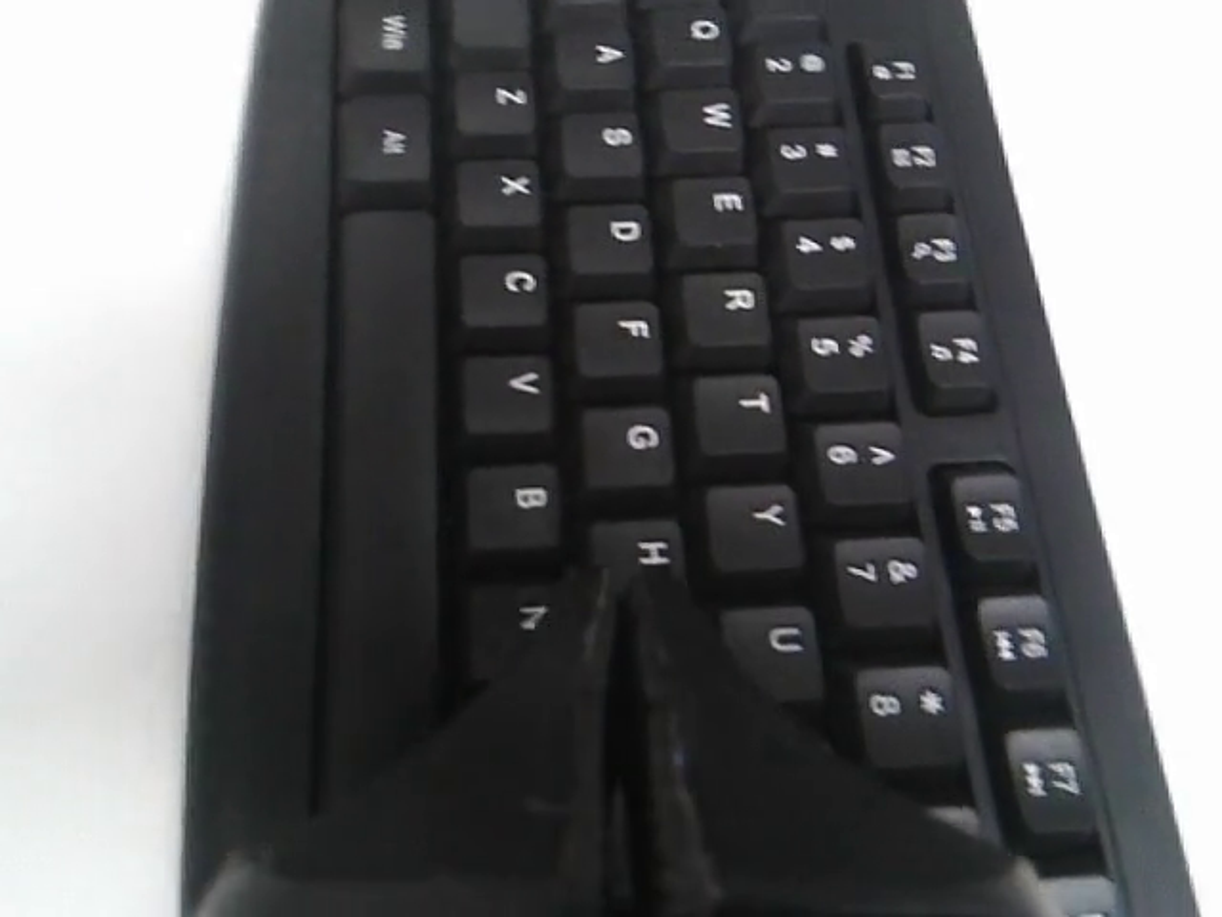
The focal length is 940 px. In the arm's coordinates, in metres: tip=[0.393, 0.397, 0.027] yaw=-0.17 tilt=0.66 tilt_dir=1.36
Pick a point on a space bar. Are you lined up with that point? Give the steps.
Space bar: at (379, 654)
Going straight down, the gripper lands at: (611, 688)
Gap right in the image ~ -0.034 m
Gap up in the image ~ 0.004 m
Image right, in the arm's axes = (cos(yaw), sin(yaw)) = (cos(-0.17), sin(-0.17)) = (0.986, -0.169)
Image up, in the arm's axes = (-sin(yaw), cos(yaw)) = (0.169, 0.986)
Move = gap right * image right + gap up * image up = -0.034 * (0.986, -0.169) + 0.004 * (0.169, 0.986) = (-0.033, 0.010) m
Target = tip + move = (0.393, 0.397) + (-0.033, 0.010) = (0.360, 0.407) m
Distance to move = sqrt((-0.033)**2 + 0.010**2) = 0.034 m
Lined up (within 0.02 m)? 0.034 >= 0.02, so no
